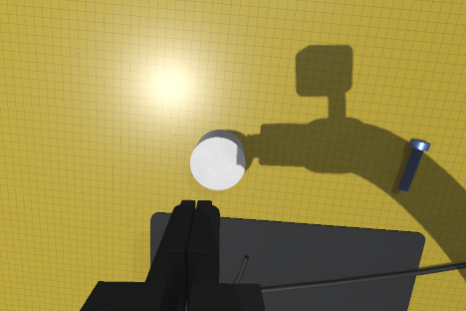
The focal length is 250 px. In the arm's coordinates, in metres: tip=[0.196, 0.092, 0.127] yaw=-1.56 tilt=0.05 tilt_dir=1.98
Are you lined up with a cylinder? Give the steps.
Cylinder: at (218, 160)
Going straight down, the gripper lands at: (214, 153)
Gap right in the image ≈ 0.004 m
Gap up in the image ≈ -0.006 m
Image right, in the arm's axes = (cos(yaw), sin(yaw)) = (cos(-1.56), sin(-1.56)) = (0.011, -1.000)
Image up, in the arm's axes = (-sin(yaw), cos(yaw)) = (1.000, 0.011)
Move = gap right · image right + gap up · image up = 0.004 · (0.011, -1.000) + (-0.006) · (1.000, 0.011) = (-0.006, -0.004) m
Target = tip + move = (0.196, 0.092) + (-0.006, -0.004) = (0.190, 0.088) m
Length of the move = √((-0.006)² + (-0.004)²) = 0.007 m
Lined up (within 0.02 m)? 0.007 < 0.02, so yes
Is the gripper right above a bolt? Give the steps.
Bolt: at (412, 163)
Going straight down, the gripper lands at: (214, 153)
Gap right in the image ≈ 0.198 m
Gap up in the image ≈ -0.011 m
Image right, in the arm's axes = (cos(yaw), sin(yaw)) = (cos(-1.56), sin(-1.56)) = (0.011, -1.000)
Image up, in the arm's axes = (-sin(yaw), cos(yaw)) = (1.000, 0.011)
Move = gap right · image right + gap up · image up = 0.198 · (0.011, -1.000) + (-0.011) · (1.000, 0.011) = (-0.009, -0.198) m
Target = tip + move = (0.196, 0.092) + (-0.009, -0.198) = (0.187, -0.106) m
Length of the move = √((-0.009)² + (-0.198)²) = 0.198 m
Lined up (within 0.02 m)? 0.198 ≥ 0.02, so no
